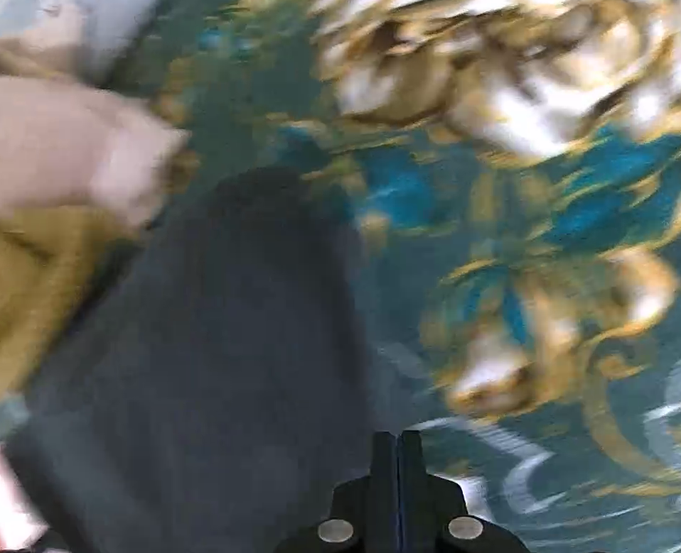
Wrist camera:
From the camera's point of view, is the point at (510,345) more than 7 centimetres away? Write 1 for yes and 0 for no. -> 1
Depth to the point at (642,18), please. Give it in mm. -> 126 millimetres
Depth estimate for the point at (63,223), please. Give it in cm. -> 30 centimetres
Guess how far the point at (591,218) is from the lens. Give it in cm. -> 14 centimetres
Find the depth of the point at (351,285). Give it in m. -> 0.21 metres
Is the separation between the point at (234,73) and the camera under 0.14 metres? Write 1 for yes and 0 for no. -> 0
